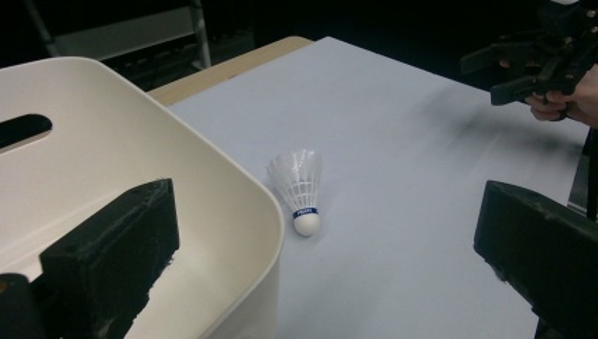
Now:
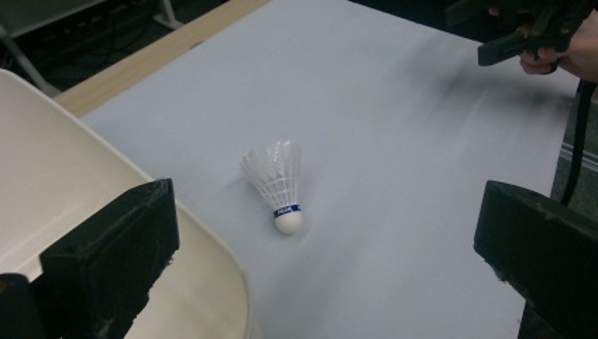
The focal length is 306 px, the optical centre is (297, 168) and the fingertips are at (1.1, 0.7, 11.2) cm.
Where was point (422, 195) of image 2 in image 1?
[433, 214]
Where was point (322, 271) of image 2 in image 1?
[335, 272]
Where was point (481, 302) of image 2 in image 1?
[491, 317]
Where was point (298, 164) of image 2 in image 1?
[319, 173]
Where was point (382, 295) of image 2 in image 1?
[392, 300]
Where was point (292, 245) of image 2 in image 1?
[309, 246]
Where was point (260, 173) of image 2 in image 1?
[284, 175]
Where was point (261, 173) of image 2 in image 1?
[286, 176]
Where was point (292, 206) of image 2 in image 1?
[311, 209]
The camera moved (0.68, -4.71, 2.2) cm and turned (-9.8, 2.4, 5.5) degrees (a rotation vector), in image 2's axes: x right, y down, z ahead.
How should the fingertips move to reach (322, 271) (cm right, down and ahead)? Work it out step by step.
In image 1: (335, 272)
Lens distortion: small
With the camera's turn undone = (335, 272) rotated by (9.8, -2.4, -5.5) degrees = (328, 213)
Shift in y = 213 - 271 = -58 px
Pixels from centre = 213 - 168 = 45 px
Depth = (focal length * move down - pixels from centre * move ahead) / shift = (306 * (-4.71) - 45 * 2.2) / (-58) = (-1441.26 - 99) / (-58) = -1540.26 / (-58) = 26.6 cm
Right of the camera = (x - centre x) * depth / focal length = (322 - 297) * 26.6 / 306 = 2.2 cm
Down from the camera = (y - centre y) * depth / focal length = (271 - 168) * 26.6 / 306 = 9.0 cm
From the fingertips = (right, down, depth) - fingertips = (2.2, 9.0, 26.6) - (1.1, 0.7, 11.2) = (1.1, 8.3, 15.4) cm
Would the fingertips close on that exact spot? no
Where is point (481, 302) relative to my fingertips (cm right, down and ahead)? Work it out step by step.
In image 1: (491, 317)
Lens distortion: small
With the camera's turn undone = (491, 317) rotated by (9.8, -2.4, -5.5) degrees = (473, 237)
Shift in y = 237 - 302 = -65 px
Pixels from centre = 237 - 168 = 69 px
Depth = (focal length * move down - pixels from centre * move ahead) / shift = (306 * (-4.71) - 69 * 2.2) / (-65) = (-1441.26 - 151.8) / (-65) = -1593.06 / (-65) = 24.5 cm
Right of the camera: about 14.9 cm
Down from the camera: about 10.8 cm
From the fingertips = (right, down, depth) - fingertips = (14.9, 10.8, 24.5) - (1.1, 0.7, 11.2) = (13.8, 10.1, 13.3) cm
Would the fingertips close on that exact spot? no
